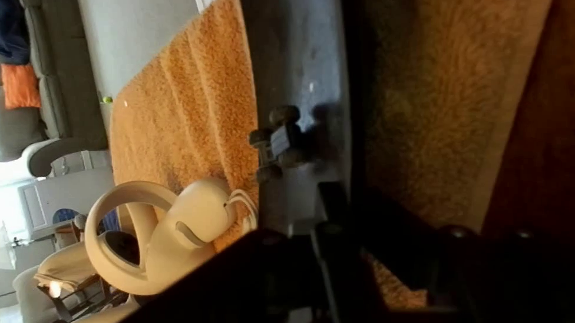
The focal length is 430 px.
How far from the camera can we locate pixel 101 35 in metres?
3.884

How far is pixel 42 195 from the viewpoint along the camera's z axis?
162.46 inches

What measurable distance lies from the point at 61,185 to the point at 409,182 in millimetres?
4671

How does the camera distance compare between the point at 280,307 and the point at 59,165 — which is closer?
the point at 280,307

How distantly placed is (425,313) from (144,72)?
381 millimetres

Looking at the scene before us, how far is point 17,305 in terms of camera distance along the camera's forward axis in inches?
160.71

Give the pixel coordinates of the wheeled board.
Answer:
(298, 63)

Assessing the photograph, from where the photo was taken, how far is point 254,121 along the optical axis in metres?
0.261

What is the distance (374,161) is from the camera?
0.593ft

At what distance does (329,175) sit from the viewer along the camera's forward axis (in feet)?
0.552

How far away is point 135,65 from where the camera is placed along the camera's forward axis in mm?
3306

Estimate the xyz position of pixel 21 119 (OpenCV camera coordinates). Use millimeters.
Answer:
(-2720, -428, 4333)

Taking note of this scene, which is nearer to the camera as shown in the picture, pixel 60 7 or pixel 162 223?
pixel 162 223

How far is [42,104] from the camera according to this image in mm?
4292

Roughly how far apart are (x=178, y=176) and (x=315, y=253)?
0.987 feet

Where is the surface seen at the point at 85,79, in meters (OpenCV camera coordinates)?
(-1.997, -0.810, 4.217)

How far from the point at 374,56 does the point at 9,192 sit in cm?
489.4

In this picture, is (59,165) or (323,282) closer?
(323,282)
